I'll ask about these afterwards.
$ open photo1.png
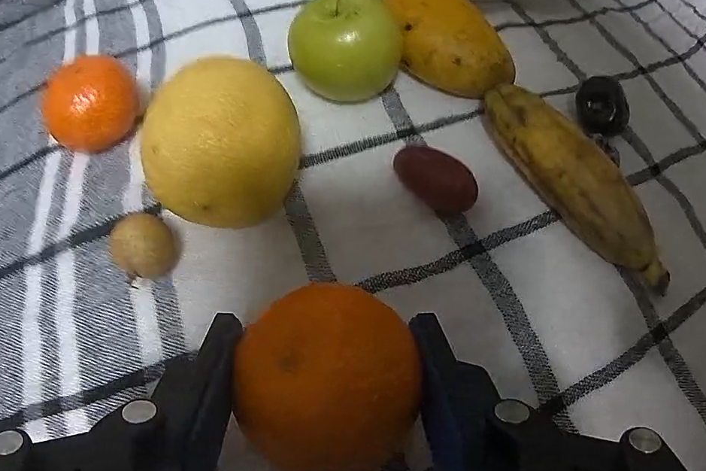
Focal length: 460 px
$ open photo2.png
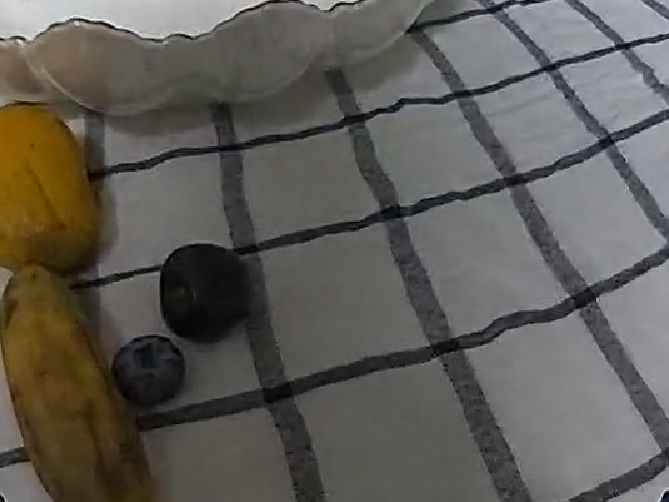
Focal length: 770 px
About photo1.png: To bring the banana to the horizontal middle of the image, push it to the left.
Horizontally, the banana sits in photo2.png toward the left.
